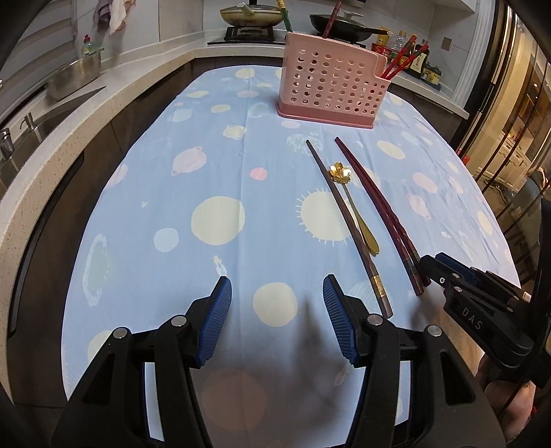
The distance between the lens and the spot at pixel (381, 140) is 319 mm.
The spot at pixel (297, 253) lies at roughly 178 mm from the camera.
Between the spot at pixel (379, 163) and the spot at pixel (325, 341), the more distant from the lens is the spot at pixel (379, 163).
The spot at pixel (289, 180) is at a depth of 227 mm.
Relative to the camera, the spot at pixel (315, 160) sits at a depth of 254 mm.
